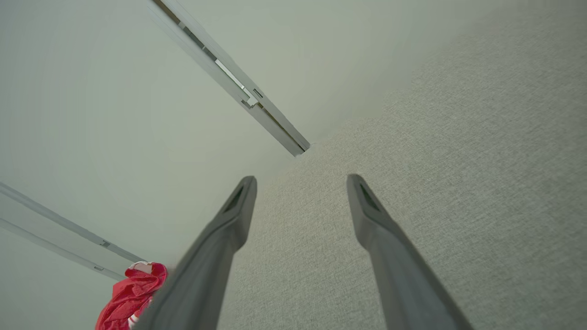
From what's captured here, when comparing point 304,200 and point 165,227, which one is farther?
point 165,227

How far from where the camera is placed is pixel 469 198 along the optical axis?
190mm

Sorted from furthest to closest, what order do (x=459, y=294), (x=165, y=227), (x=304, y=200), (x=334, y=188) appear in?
(x=165, y=227), (x=304, y=200), (x=334, y=188), (x=459, y=294)

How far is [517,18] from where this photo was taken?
30.7 centimetres

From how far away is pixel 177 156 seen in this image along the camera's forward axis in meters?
0.81

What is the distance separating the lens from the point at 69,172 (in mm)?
841

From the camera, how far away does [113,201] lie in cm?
92.0

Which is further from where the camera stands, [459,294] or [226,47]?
[226,47]

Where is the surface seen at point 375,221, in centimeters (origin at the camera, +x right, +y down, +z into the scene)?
(2.9, 2.0, 8.0)

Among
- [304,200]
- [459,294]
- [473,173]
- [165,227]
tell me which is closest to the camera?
[459,294]

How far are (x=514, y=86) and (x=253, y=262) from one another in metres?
0.38

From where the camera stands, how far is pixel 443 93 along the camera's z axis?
0.30m

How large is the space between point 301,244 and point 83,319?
1.20m

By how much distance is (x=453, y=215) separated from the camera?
0.625 ft

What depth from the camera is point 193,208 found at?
951 millimetres

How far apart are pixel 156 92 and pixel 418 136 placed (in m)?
0.74

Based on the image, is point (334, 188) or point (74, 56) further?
point (74, 56)

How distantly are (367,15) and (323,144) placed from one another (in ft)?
1.37

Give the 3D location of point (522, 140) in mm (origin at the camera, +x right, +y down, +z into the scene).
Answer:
(200, -21, 190)

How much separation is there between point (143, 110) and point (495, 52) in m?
0.87

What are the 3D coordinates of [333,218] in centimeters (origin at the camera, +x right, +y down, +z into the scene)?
(5.0, 6.7, 27.8)

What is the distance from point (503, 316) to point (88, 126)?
1.05 meters

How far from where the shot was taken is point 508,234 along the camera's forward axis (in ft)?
0.52
